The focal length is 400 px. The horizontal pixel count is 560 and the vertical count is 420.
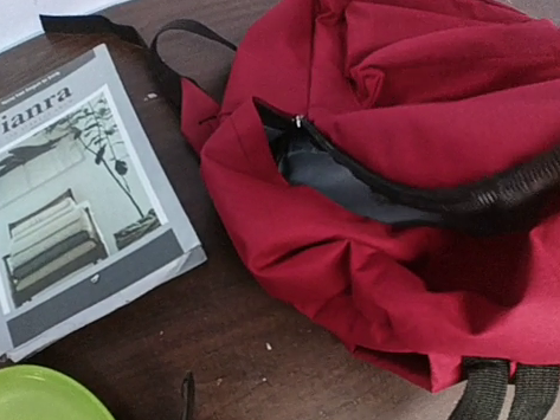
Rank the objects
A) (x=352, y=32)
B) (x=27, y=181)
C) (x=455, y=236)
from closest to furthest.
(x=455, y=236), (x=27, y=181), (x=352, y=32)

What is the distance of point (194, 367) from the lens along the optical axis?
237 millimetres

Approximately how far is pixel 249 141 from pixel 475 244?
0.141 metres

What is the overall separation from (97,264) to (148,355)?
0.221ft

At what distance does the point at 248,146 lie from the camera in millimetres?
237

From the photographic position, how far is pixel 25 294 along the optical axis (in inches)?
8.70

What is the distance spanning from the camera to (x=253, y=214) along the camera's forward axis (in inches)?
8.57

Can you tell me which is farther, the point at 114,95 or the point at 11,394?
the point at 114,95

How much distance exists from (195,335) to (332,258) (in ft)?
0.360

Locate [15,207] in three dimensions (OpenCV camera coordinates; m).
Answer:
(-0.193, -0.006, 0.249)

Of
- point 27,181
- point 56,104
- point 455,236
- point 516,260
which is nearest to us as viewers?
point 516,260

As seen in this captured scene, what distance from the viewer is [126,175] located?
0.260 metres

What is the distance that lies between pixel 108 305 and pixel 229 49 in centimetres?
26.4

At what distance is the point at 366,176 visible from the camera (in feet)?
0.697

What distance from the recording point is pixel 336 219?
0.205 meters

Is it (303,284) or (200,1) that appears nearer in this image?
(303,284)

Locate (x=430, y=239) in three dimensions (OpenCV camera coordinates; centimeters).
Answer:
(8.0, 1.5, 20.2)

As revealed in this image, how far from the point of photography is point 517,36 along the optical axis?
217 millimetres

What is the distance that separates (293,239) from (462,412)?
0.124 metres

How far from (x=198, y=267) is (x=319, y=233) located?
0.104m

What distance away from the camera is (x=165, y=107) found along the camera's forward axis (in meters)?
0.332

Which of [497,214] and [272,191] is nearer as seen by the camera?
[497,214]

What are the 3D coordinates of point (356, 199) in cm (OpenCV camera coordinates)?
(4.3, -0.6, 22.2)
